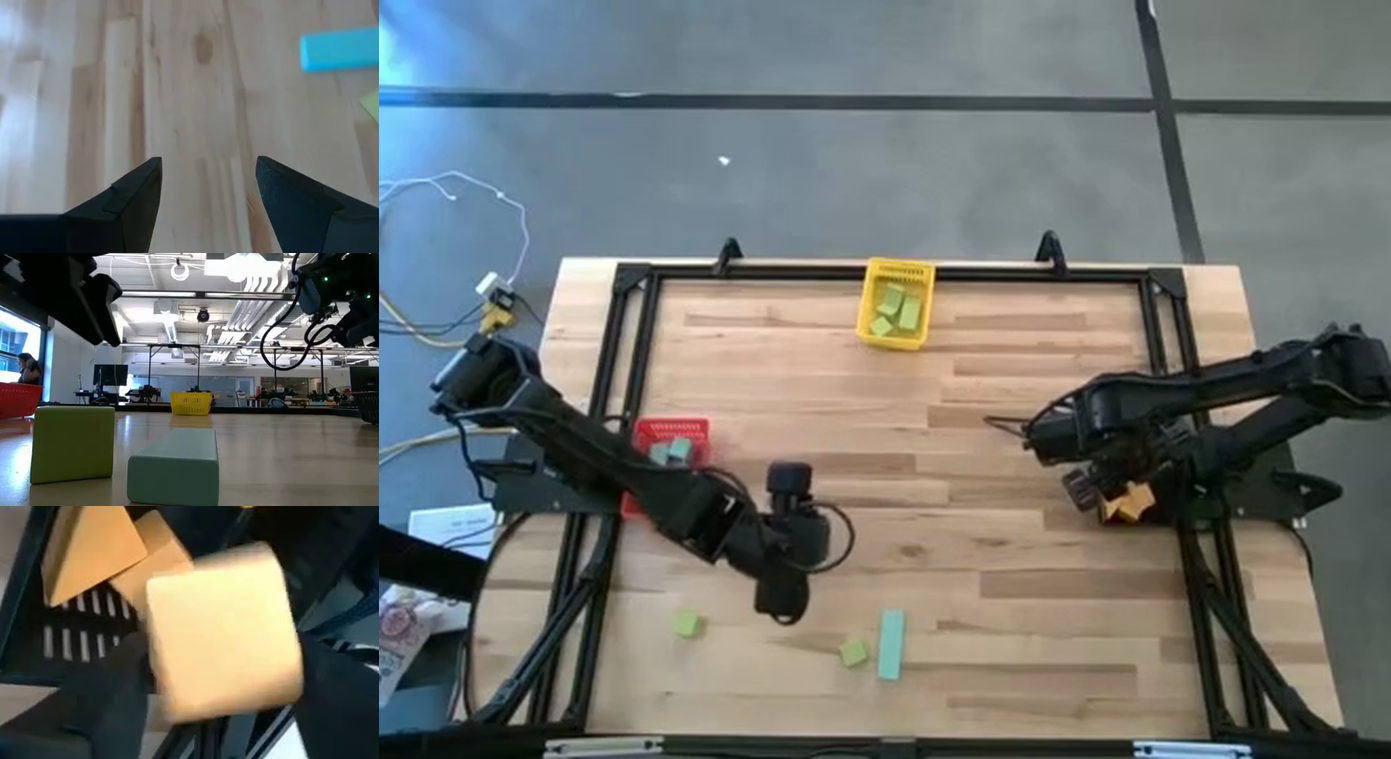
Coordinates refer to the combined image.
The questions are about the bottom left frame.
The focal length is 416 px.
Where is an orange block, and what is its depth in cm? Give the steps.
Pixel: (221, 634)
Edges: (202, 558), (240, 713)
Apparent size = sqrt((240 - 202)^2 + (713 - 558)^2) = 160 px
Real size ≈ 3.5 cm
Depth = focal length * real size / apparent size = 416 * 3.5 / 160 = 9.1 cm
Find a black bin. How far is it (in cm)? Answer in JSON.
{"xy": [41, 634], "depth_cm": 14.7}
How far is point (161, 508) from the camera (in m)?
0.179
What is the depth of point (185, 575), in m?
0.092
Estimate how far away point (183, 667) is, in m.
0.089
